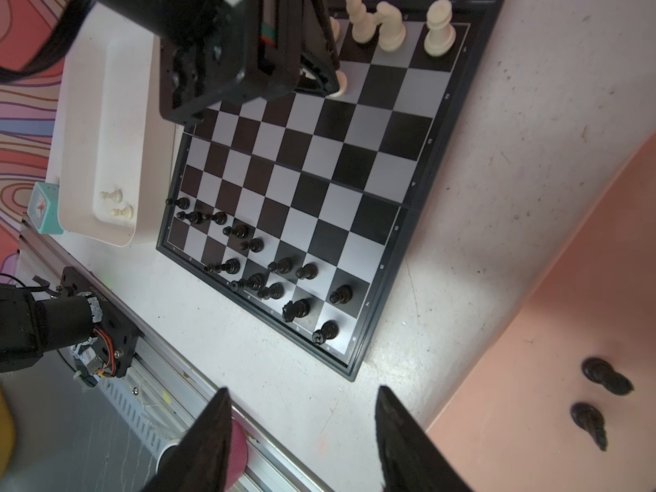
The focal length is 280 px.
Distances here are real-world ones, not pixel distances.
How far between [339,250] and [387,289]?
1.72 inches

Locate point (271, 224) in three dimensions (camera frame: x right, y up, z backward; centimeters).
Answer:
(-5.0, 1.7, -23.5)

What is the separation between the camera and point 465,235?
0.650ft

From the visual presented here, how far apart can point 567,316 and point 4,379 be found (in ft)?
2.94

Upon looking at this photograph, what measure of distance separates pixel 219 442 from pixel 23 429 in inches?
28.62

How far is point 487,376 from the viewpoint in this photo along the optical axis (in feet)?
0.62

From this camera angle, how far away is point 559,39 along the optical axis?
0.18m

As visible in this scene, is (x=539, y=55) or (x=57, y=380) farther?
(x=57, y=380)

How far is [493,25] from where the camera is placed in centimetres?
17.4

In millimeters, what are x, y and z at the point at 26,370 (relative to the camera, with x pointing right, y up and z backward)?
(-568, -221, -465)

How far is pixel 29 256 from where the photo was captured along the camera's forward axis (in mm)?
470

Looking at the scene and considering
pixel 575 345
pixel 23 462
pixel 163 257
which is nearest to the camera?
pixel 575 345

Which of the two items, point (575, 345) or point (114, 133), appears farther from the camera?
point (114, 133)

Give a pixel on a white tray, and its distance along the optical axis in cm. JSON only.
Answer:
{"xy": [116, 128], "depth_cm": 35.7}

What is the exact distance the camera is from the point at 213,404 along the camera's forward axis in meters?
0.08

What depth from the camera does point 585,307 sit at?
0.17 m

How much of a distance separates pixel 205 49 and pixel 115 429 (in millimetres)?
464

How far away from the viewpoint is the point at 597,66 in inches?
6.86
